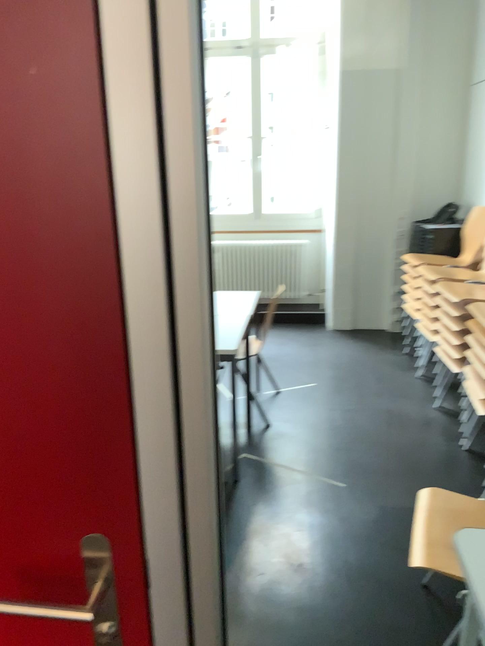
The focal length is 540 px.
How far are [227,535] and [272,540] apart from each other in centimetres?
20

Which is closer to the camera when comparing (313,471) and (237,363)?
(237,363)

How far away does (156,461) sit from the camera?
2.22 ft

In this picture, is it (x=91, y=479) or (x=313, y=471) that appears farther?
(x=313, y=471)

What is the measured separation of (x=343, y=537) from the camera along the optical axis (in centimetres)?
236

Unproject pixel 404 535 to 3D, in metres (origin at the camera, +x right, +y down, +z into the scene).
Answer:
(0.71, 0.96, 2.35)

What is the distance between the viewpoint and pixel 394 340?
228 centimetres

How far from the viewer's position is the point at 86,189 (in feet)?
1.91

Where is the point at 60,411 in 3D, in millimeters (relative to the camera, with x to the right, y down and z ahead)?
(-224, 118, 667)

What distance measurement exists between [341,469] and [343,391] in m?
0.65

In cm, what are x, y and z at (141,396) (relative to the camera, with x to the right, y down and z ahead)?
(-12, 10, 65)

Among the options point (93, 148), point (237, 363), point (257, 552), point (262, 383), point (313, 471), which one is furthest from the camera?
point (313, 471)

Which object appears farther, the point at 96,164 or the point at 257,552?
the point at 257,552

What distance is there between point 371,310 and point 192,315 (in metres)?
1.77

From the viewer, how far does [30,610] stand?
2.34 ft

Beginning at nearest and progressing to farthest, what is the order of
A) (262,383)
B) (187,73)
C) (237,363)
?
1. (187,73)
2. (237,363)
3. (262,383)

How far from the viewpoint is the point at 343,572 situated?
216 cm

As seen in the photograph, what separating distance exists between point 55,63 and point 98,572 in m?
0.61

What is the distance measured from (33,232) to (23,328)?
0.12 metres

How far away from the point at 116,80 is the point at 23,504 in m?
0.54

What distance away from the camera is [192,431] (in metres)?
0.66

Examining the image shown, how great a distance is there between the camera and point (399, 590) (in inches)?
81.1

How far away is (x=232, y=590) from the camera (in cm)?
210
